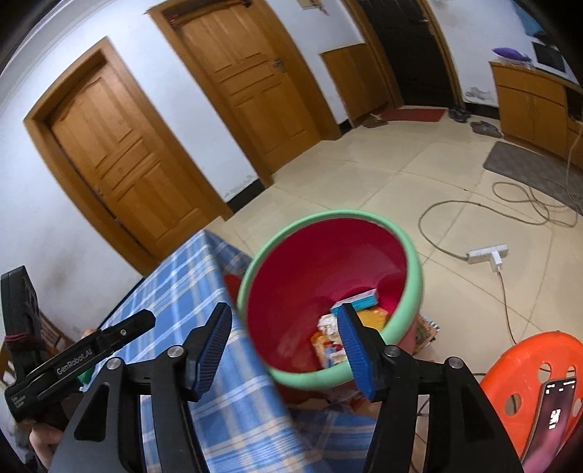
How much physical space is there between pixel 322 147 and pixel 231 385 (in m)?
2.216

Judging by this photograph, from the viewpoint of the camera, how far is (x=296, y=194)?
160.8cm

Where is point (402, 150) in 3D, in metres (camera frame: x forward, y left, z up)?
(1.369, -0.844, 0.719)

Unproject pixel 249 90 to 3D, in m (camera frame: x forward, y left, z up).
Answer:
(1.647, 0.337, 1.435)

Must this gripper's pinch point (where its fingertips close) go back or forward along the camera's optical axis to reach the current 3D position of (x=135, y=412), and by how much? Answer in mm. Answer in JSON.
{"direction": "back", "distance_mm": 77}

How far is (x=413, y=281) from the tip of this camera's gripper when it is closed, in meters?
0.128

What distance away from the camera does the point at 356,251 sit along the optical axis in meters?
0.355

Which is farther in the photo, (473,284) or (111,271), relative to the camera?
(111,271)

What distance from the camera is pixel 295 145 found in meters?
2.099

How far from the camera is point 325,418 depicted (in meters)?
0.225

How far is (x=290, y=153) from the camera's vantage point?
2.108 m

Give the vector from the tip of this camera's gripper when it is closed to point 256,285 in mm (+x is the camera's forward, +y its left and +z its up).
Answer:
(212, 47, -19)

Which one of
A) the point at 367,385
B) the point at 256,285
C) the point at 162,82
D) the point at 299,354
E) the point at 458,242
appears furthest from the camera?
the point at 162,82

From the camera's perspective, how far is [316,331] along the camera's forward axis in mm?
438

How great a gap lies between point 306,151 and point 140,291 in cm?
209.3

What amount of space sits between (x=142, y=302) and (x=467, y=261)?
1021 millimetres

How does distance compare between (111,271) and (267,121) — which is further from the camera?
(267,121)

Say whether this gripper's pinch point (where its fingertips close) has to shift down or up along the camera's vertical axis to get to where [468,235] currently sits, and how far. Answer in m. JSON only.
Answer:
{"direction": "up", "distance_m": 0.094}

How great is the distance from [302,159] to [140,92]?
62.01 inches

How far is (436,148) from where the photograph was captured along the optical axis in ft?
3.921

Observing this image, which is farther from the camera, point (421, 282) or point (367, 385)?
point (421, 282)

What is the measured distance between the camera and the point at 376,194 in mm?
1175

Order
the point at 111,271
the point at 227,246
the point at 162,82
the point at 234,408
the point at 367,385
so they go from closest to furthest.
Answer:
the point at 367,385
the point at 234,408
the point at 227,246
the point at 162,82
the point at 111,271

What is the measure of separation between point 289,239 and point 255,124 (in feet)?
6.153

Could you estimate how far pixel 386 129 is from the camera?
1.731 m

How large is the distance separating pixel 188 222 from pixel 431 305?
1961 millimetres

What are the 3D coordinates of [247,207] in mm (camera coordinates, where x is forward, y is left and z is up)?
(1838, 326, 343)
